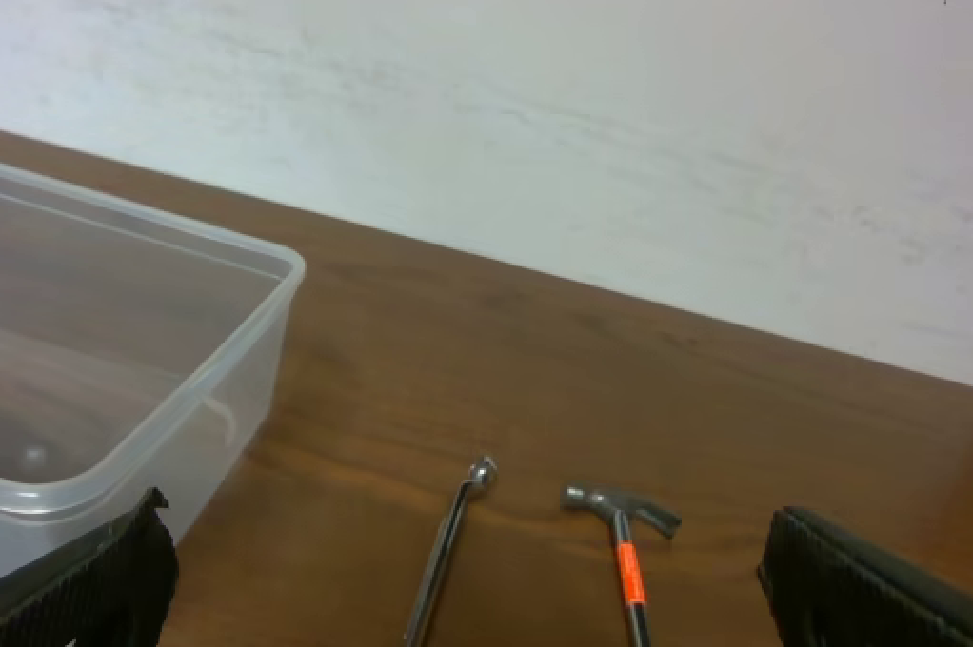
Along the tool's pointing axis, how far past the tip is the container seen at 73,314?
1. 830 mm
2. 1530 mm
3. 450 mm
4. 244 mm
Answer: 4
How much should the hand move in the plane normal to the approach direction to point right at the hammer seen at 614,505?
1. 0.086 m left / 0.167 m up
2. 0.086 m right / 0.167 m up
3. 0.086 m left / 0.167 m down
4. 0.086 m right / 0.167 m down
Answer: 4
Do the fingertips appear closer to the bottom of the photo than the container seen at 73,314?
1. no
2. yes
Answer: 2
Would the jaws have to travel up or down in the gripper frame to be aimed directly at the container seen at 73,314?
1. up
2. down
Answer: 2
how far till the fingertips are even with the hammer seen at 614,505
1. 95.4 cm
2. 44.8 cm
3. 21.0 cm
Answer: 3
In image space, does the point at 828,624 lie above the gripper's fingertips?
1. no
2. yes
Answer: 1
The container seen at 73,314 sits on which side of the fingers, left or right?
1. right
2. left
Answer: 2
